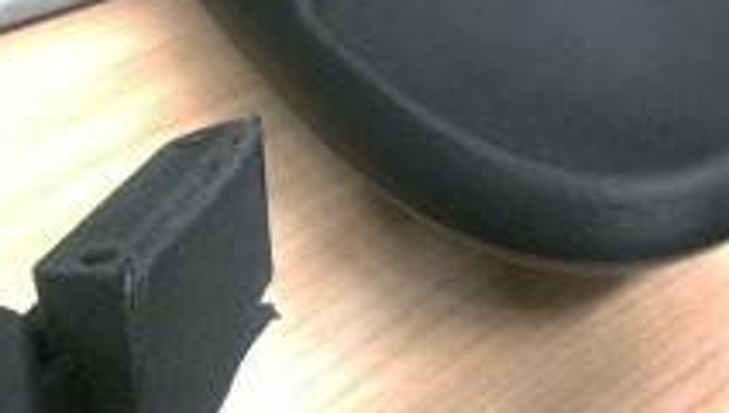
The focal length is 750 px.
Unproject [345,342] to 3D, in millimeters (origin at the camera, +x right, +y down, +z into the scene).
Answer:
(-3, 24, 139)

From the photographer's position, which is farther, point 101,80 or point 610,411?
point 101,80

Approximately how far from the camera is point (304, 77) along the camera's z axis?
12.7cm

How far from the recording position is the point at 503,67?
0.454 feet

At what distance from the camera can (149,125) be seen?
0.169 m

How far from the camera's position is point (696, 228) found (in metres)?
0.114

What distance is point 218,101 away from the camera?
0.172 m

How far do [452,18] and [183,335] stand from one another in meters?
0.093

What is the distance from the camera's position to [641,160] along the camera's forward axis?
119mm

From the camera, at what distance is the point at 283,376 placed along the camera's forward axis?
13.6cm

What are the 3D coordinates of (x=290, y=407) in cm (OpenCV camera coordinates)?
(-1.2, 3.4, 13.3)

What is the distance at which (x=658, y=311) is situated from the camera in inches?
5.43

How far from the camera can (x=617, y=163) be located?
11.9 cm

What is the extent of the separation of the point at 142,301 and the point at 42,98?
12.1cm

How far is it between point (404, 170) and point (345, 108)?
1.3 centimetres

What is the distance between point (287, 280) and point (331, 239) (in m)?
0.012

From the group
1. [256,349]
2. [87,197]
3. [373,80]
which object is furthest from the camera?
[87,197]

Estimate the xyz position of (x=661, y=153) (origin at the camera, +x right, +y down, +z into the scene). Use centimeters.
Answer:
(5.0, -0.9, 12.1)

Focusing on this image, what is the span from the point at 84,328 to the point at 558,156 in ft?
0.253

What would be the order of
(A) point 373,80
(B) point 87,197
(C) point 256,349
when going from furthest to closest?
1. (B) point 87,197
2. (C) point 256,349
3. (A) point 373,80

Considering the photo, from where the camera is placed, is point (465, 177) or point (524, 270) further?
point (524, 270)
